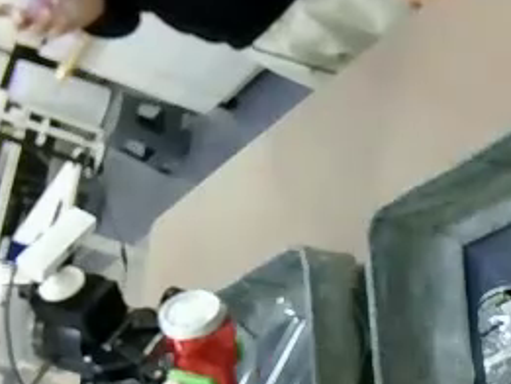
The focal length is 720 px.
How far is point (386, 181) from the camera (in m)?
0.821
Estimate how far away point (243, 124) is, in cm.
335.7
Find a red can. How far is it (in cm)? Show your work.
Pixel: (198, 328)
Endpoints: (172, 374), (235, 360)
Apparent size = √((235 − 172)² + (374 − 360)²) = 65 px
Actual size ≈ 5.1 cm
Depth = focal length × actual size ÷ apparent size = 720 × 5.1 ÷ 65 = 56.5 cm
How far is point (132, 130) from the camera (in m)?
3.949
